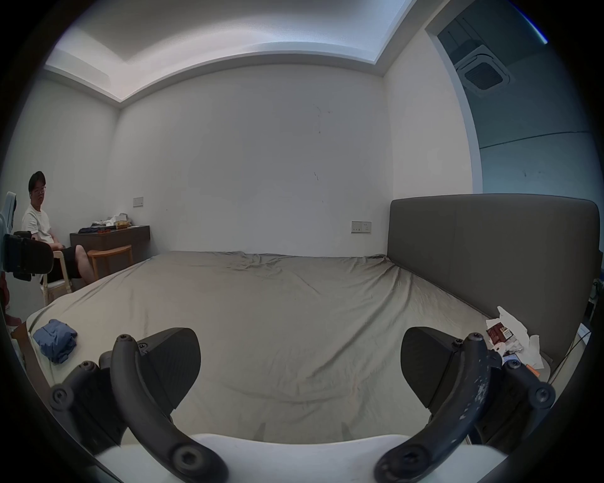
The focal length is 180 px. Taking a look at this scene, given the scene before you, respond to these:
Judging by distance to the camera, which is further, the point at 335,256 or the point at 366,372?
the point at 335,256

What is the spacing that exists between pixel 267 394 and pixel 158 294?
67.3 cm

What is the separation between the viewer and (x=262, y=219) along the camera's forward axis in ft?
4.578

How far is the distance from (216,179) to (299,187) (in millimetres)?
704

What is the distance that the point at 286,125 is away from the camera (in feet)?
4.190

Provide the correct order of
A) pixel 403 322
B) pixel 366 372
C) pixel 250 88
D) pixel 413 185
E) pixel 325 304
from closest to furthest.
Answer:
pixel 366 372, pixel 403 322, pixel 325 304, pixel 413 185, pixel 250 88

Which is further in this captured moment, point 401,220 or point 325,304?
point 401,220

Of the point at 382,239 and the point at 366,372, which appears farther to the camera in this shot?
the point at 382,239

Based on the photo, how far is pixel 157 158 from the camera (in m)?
1.232

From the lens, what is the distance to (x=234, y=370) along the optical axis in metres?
0.331

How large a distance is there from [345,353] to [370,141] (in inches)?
61.18

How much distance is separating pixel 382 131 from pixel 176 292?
74.47 inches

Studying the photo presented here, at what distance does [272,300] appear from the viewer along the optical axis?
0.704 m

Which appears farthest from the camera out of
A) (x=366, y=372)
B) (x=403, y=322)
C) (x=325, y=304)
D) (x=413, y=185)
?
(x=413, y=185)

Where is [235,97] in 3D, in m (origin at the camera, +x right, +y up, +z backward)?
(-0.603, 1.304, -1.196)

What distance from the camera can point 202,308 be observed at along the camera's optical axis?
0.581 metres

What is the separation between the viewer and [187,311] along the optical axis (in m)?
0.544

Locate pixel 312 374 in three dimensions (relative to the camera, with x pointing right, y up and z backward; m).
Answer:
(0.024, -0.308, -0.341)

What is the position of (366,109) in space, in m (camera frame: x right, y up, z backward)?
(0.587, 1.204, -1.265)

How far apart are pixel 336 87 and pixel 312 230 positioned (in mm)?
1365

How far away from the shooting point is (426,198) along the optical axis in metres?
0.903

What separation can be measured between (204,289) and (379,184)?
147.4 centimetres

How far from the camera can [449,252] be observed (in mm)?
703
